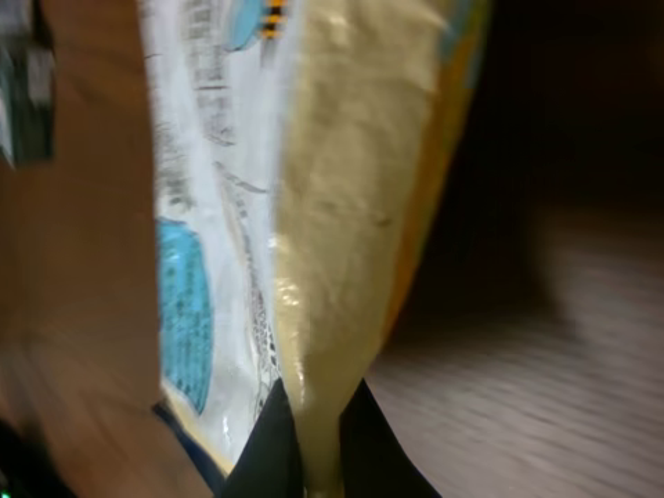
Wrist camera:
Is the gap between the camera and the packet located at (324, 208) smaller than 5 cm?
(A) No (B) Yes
A

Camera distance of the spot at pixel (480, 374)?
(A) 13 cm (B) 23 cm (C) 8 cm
A

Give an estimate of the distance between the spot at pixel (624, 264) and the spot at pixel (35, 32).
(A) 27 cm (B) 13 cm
A

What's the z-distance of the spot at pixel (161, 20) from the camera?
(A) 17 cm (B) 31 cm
A

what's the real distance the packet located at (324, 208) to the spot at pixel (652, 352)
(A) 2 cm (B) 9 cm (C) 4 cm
B

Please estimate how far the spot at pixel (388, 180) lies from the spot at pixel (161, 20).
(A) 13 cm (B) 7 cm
A

